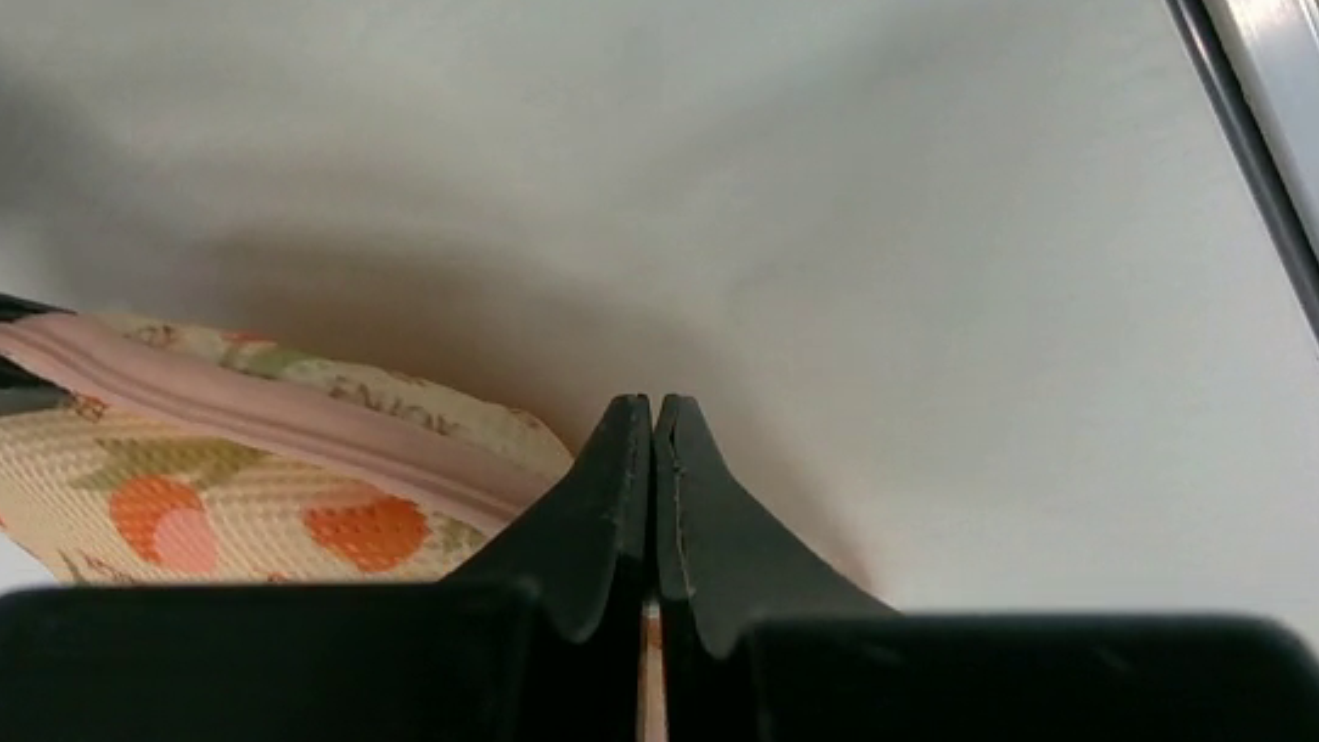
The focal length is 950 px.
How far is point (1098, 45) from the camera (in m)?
0.130
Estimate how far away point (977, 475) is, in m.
0.195
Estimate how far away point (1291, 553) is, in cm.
18.4
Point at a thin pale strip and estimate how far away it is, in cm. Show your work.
Pixel: (446, 475)
Opposite edges: (244, 444), (265, 380)
Size in the image = √((265 − 244)² + (444 − 380)²) = 67 px
Real size ≈ 1.2 cm
Distance = focal length × real size / size in the image = 950 × 1.2 / 67 = 17.0 cm
